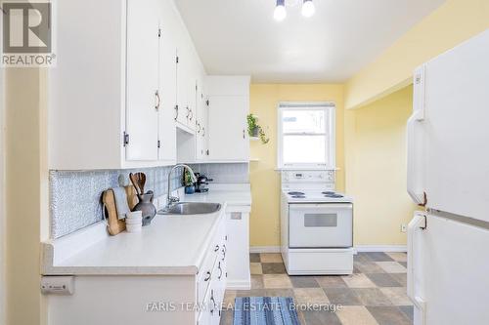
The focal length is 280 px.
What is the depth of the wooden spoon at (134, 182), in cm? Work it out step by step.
Edges: (130, 172), (139, 195)
True size across the view ≈ 15.0 cm
Apparent size = √((139 − 130)² + (195 − 172)²) = 25 px
Distance from the camera = focal length × true size ÷ apparent size = 280 × 15.0 ÷ 25 = 168.0 cm
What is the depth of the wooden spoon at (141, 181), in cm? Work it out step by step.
Edges: (140, 172), (142, 194)
True size across the view ≈ 13.9 cm
Apparent size = √((142 − 140)² + (194 − 172)²) = 22 px
Distance from the camera = focal length × true size ÷ apparent size = 280 × 13.9 ÷ 22 = 176.9 cm
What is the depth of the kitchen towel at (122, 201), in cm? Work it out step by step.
Edges: (118, 186), (124, 218)
True size across the view ≈ 17.5 cm
Apparent size = √((124 − 118)² + (218 − 186)²) = 33 px
Distance from the camera = focal length × true size ÷ apparent size = 280 × 17.5 ÷ 33 = 148.5 cm
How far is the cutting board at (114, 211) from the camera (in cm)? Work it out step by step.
Edges: (113, 188), (113, 235)
True size across the view ≈ 24.6 cm
Apparent size = 235 − 188 = 47 px
Distance from the camera = focal length × true size ÷ apparent size = 280 × 24.6 ÷ 47 = 146.6 cm
